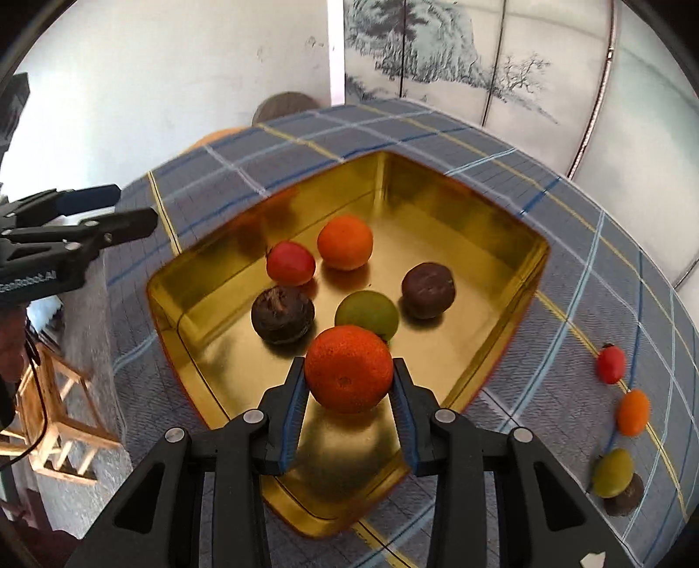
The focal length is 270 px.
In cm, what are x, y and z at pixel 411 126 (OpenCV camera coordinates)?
(11.5, -30.1, 39.8)

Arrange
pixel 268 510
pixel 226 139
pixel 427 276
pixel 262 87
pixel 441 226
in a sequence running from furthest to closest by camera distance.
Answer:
pixel 262 87 > pixel 226 139 > pixel 441 226 > pixel 427 276 > pixel 268 510

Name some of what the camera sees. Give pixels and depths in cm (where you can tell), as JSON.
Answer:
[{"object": "green fruit", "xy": [612, 473]}, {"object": "red fruit", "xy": [290, 263], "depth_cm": 17.5}, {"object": "gold tin box", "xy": [502, 306], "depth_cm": 18.5}, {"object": "orange fruit", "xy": [633, 412]}]

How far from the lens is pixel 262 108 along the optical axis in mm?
1201

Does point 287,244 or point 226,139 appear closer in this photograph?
point 287,244

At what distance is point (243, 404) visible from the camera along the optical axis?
146 mm

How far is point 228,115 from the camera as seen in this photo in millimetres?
1187

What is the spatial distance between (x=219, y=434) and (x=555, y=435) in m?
0.198

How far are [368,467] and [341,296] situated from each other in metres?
0.116

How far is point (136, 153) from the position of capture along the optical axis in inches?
39.28

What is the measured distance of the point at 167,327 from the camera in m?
0.142

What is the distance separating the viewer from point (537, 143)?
619mm

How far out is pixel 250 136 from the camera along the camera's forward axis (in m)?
0.380

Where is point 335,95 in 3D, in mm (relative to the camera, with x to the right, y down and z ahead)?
(-76, -1337, 1426)

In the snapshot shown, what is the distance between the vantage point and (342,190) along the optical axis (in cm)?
22.8

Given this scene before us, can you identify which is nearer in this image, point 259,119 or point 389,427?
point 389,427

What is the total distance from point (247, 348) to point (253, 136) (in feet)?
1.259

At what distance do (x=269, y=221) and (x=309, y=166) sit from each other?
0.151 m
